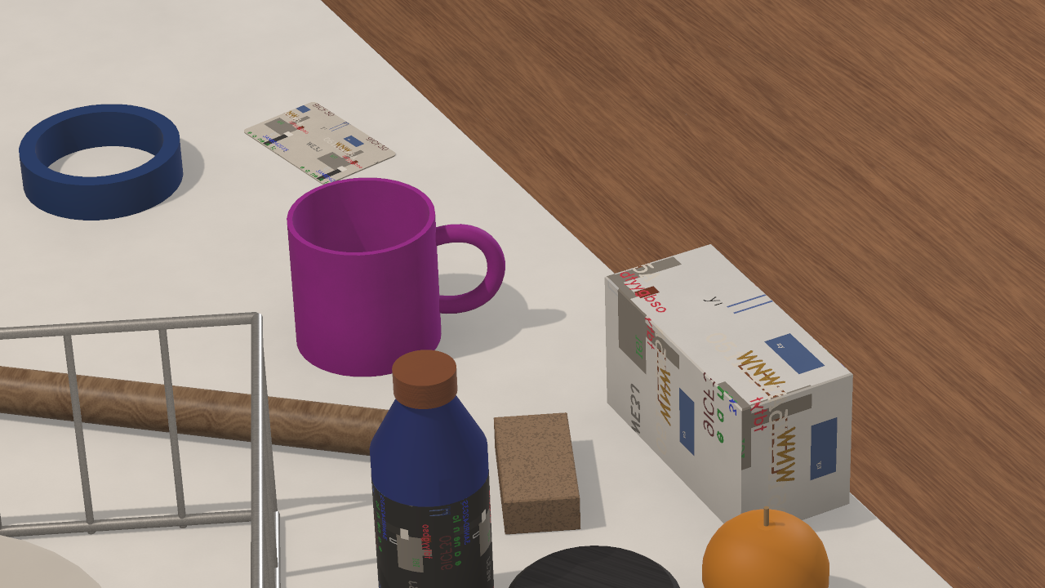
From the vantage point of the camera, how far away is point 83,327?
164.2 centimetres

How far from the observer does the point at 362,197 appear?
1.85 m

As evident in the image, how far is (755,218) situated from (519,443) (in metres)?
1.54

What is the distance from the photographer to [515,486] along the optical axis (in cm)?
169.9

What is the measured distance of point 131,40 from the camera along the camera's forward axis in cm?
215.0

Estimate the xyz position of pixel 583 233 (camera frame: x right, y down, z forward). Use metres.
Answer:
(0.058, -0.058, 3.229)

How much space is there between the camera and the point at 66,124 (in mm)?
2021

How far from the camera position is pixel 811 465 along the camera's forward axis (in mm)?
1686

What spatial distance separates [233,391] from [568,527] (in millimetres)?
222

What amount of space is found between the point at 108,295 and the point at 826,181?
1498mm

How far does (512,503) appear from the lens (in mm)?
1689

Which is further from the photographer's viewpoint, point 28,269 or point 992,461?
point 992,461

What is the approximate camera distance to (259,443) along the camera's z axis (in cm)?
155.5

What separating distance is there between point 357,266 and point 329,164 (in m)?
0.24

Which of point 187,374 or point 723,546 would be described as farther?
point 187,374

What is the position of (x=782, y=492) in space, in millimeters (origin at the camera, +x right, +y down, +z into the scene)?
(130, 100, 1685)

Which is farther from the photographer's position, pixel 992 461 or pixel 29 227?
pixel 992 461
